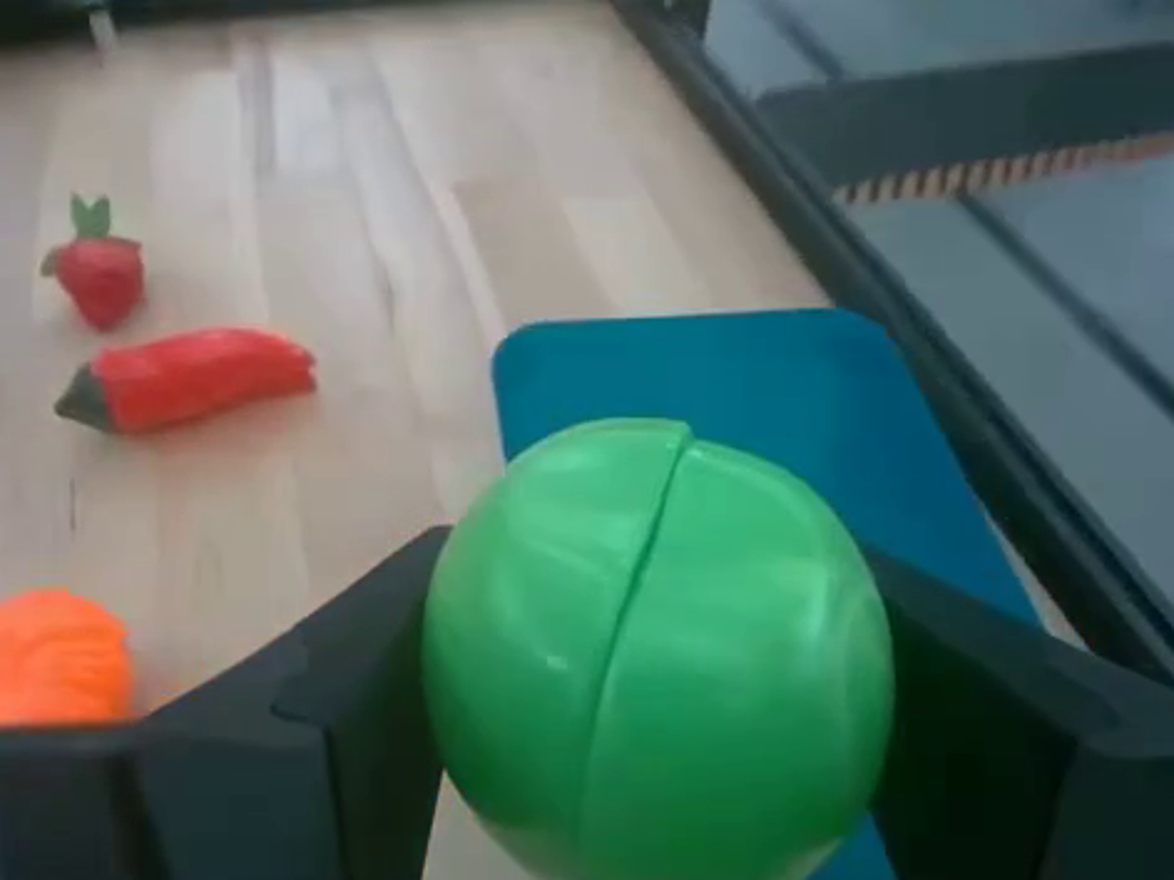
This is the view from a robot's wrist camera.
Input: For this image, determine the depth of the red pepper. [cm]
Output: roughly 28.6 cm
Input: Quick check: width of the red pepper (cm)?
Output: roughly 3.0 cm
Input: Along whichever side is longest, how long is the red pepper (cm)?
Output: roughly 8.8 cm
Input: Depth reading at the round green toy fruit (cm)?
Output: roughly 6.8 cm
